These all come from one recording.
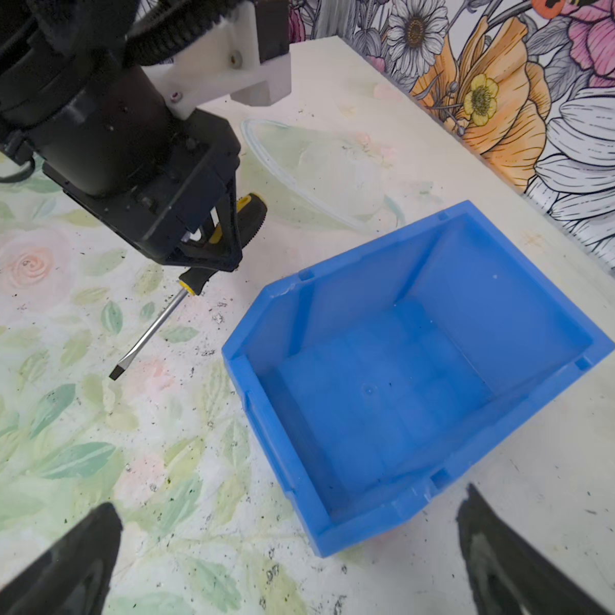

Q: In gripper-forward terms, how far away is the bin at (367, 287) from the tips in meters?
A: Approximately 0.220 metres
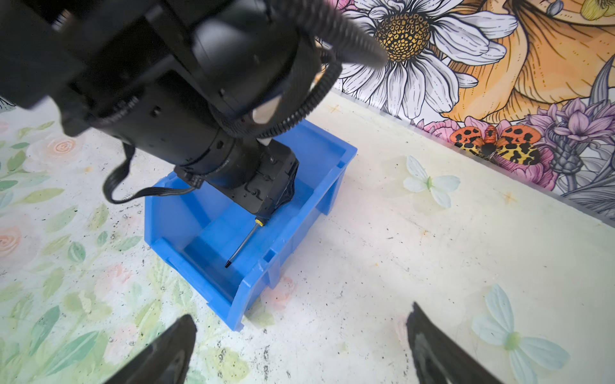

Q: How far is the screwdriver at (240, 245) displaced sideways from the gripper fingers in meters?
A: Left by 0.087 metres
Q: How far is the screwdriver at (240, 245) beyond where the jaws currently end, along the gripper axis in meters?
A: Approximately 0.196 metres
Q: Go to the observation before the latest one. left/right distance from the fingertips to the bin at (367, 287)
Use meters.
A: Right by 0.071 metres
